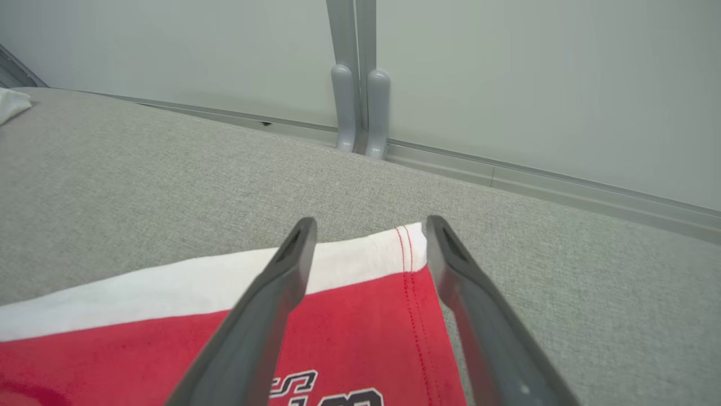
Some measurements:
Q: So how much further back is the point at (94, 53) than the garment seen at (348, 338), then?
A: Approx. 46.7 cm.
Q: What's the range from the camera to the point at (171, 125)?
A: Approx. 26.9 cm.
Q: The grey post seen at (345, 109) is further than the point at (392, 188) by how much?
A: Approx. 30.6 cm.
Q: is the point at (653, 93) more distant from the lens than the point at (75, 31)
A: No.
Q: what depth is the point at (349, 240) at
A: Approx. 19.7 cm.
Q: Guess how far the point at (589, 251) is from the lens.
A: Approx. 20.2 cm.
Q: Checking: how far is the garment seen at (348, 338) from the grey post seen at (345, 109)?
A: Approx. 45.2 cm.
